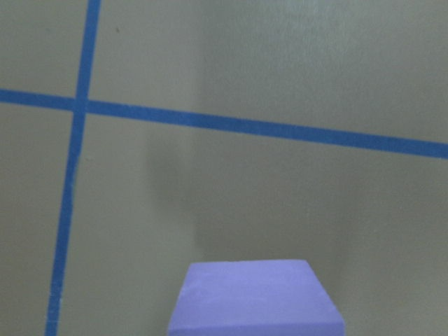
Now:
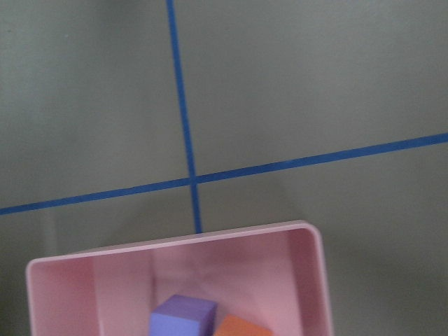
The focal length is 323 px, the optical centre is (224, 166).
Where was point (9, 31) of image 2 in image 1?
out of view
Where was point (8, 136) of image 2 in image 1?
out of view
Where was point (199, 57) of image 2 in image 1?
out of view
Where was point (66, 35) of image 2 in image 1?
out of view
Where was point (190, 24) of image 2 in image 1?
out of view
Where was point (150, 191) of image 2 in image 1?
out of view
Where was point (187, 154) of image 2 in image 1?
out of view
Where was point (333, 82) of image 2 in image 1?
out of view
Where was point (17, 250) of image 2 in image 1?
out of view
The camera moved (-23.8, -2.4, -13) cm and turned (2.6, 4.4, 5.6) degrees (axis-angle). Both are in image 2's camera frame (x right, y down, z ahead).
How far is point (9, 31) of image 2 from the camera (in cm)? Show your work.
Same point in image 1: out of view, so can't triangulate
Estimated depth ~ 43.3 cm
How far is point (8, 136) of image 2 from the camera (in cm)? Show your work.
Same point in image 1: out of view, so can't triangulate
Estimated depth ~ 42.3 cm
